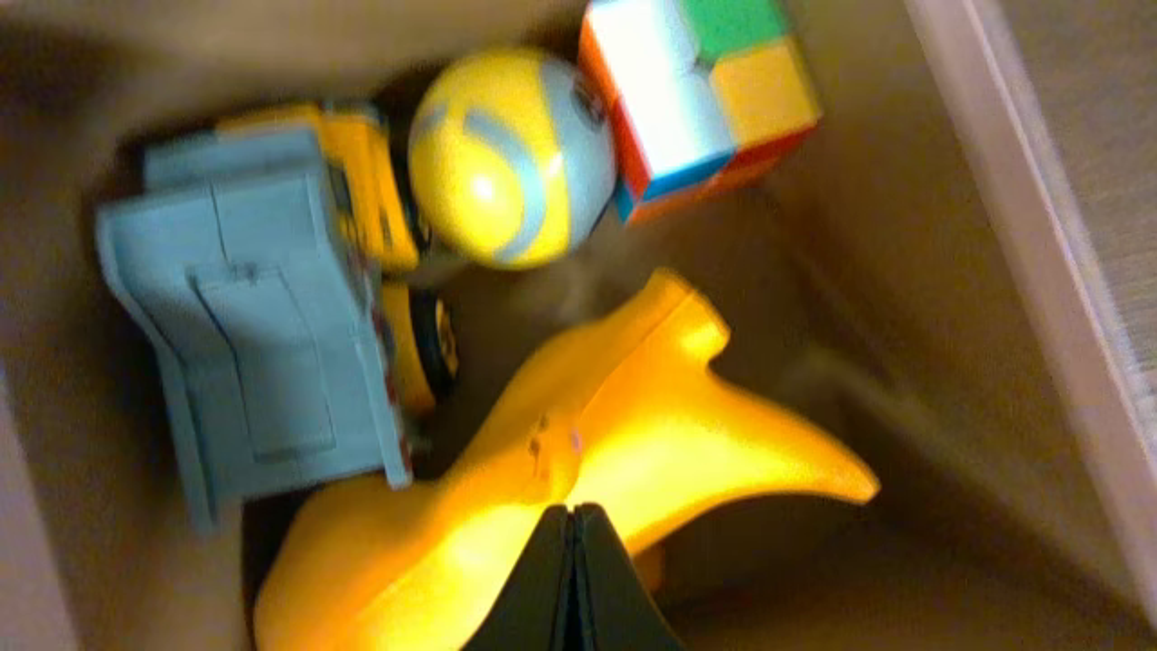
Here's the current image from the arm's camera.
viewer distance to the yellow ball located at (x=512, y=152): 14.3 cm
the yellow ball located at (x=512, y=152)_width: 5.3 cm
